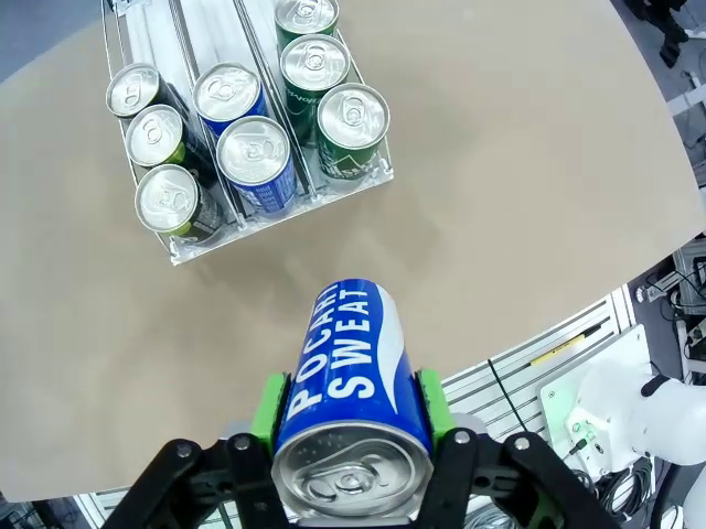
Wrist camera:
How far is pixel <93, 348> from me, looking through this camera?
Around 378 millimeters

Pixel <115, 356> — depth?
Around 381 millimeters

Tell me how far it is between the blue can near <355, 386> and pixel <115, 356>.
Around 383 millimeters

